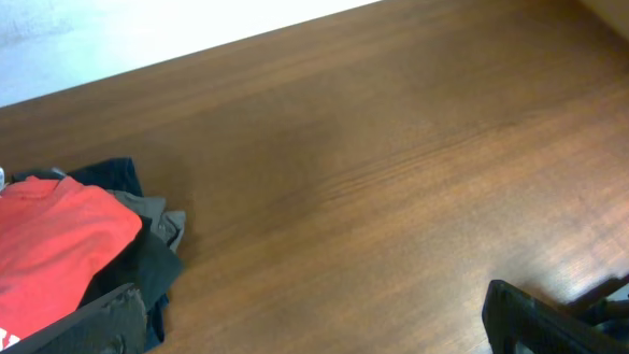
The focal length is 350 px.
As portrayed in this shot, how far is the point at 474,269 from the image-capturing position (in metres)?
0.556

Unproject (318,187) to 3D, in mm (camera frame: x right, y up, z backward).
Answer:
(7, -18, -602)

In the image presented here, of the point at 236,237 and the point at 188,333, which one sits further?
the point at 236,237

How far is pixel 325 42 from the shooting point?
758mm

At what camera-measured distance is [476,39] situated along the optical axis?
0.797 meters

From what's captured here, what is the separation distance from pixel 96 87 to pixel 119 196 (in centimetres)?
27.1

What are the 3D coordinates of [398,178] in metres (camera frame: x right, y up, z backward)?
(0.149, -0.002, -0.621)

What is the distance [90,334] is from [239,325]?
1.523 ft

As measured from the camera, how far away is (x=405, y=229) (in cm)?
57.8

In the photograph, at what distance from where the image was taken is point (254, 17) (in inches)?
28.31

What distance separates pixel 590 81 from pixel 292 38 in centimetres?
66.6

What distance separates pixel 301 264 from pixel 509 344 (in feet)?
1.551

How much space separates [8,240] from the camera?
0.384m

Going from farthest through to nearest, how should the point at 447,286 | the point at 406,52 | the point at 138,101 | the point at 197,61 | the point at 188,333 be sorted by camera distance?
the point at 406,52, the point at 197,61, the point at 138,101, the point at 447,286, the point at 188,333

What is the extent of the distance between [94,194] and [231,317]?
248 mm

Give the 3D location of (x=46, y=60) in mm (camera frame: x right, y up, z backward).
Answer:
(-465, 202, -604)

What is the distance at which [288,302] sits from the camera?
0.515 meters

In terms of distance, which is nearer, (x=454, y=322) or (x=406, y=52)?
(x=454, y=322)

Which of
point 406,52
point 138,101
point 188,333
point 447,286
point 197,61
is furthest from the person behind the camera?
point 406,52

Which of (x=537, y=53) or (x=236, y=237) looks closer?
(x=236, y=237)

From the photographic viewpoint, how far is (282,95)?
687mm

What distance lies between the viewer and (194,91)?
2.222 feet

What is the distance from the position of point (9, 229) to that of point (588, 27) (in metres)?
1.194
